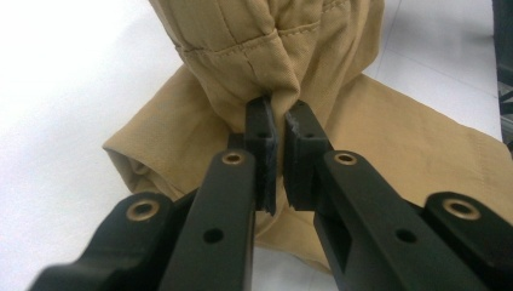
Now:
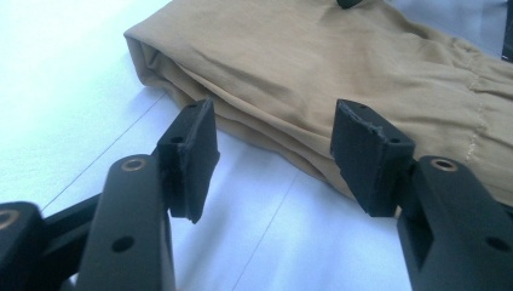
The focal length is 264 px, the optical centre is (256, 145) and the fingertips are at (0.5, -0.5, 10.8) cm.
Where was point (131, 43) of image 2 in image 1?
[113, 155]
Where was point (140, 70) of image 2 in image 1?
[128, 177]
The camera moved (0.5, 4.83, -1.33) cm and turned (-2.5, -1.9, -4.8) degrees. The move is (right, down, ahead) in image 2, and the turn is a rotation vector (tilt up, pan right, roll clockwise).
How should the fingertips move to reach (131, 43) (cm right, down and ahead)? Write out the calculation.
Match in image 1: (113, 155)
Lens distortion: small
With the camera's turn undone = (113, 155) rotated by (2.5, 1.9, 4.8) degrees = (124, 132)
Disparity in y = 132 - 43 = 89 px
Pixels from centre = 132 - 145 = -13 px
Depth = (focal length * move down - pixels from centre * move ahead) / disparity = (264 * 4.83 - (-13) * (-1.33)) / 89 = (1275.12 - 17.29) / 89 = 1257.83 / 89 = 14.1 cm
Right of the camera = (x - centre x) * depth / focal length = (131 - 256) * 14.1 / 264 = -6.7 cm
Down from the camera = (y - centre y) * depth / focal length = (43 - 145) * 14.1 / 264 = -5.4 cm
From the fingertips = (right, down, depth) - fingertips = (-6.7, -5.4, 14.1) - (0.5, -0.5, 10.8) = (-7.2, -4.9, 3.3) cm
Would the fingertips close on that exact spot? no
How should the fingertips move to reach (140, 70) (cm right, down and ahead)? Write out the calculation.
Match in image 1: (128, 177)
Lens distortion: small
With the camera's turn undone = (128, 177) rotated by (2.5, 1.9, 4.8) degrees = (137, 155)
Disparity in y = 155 - 70 = 85 px
Pixels from centre = 155 - 145 = 10 px
Depth = (focal length * move down - pixels from centre * move ahead) / disparity = (264 * 4.83 - 10 * (-1.33)) / 85 = (1275.12 - (-13.3)) / 85 = 1288.42 / 85 = 15.2 cm
Right of the camera = (x - centre x) * depth / focal length = (140 - 256) * 15.2 / 264 = -6.7 cm
Down from the camera = (y - centre y) * depth / focal length = (70 - 145) * 15.2 / 264 = -4.3 cm
From the fingertips = (right, down, depth) - fingertips = (-6.7, -4.3, 15.2) - (0.5, -0.5, 10.8) = (-7.2, -3.8, 4.4) cm
Would the fingertips close on that exact spot? no
